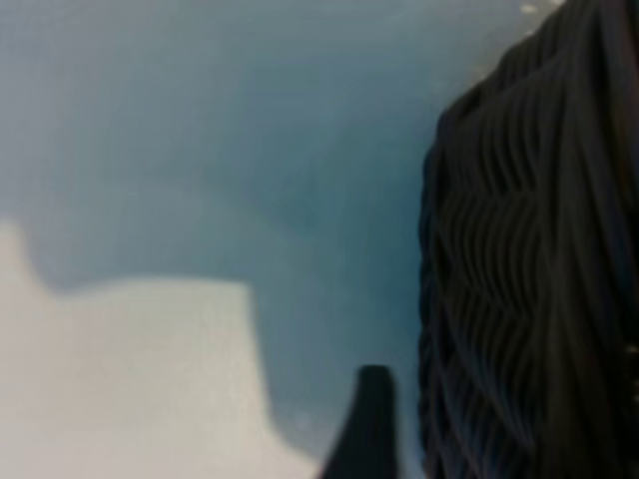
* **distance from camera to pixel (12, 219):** 16 centimetres.
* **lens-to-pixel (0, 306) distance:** 16 centimetres.
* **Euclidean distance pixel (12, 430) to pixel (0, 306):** 4 centimetres.
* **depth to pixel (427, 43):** 18 centimetres.
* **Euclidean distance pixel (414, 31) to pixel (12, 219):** 14 centimetres.
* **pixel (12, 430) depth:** 17 centimetres.
